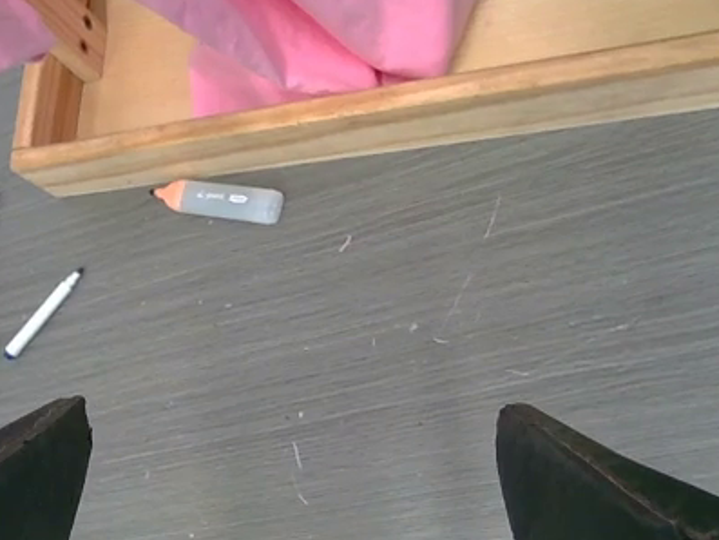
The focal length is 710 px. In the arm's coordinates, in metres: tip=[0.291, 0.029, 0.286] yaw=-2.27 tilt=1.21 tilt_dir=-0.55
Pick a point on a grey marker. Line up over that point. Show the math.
Grey marker: at (221, 202)
Going straight down, the gripper lands at: (471, 502)
Offset right in the image: about -0.149 m
Offset up in the image: about 0.200 m
Image right, in the arm's axes = (cos(yaw), sin(yaw)) = (cos(-2.27), sin(-2.27)) = (-0.644, -0.765)
Image up, in the arm's axes = (-sin(yaw), cos(yaw)) = (0.765, -0.644)
Move = offset right * image right + offset up * image up = -0.149 * (-0.644, -0.765) + 0.200 * (0.765, -0.644) = (0.249, -0.015) m
Goal = tip + move = (0.291, 0.029) + (0.249, -0.015) = (0.540, 0.014) m
Distance to move = sqrt(0.249^2 + (-0.015)^2) = 0.249 m
Lined up before moving (within 0.02 m)? 0.249 >= 0.02, so no
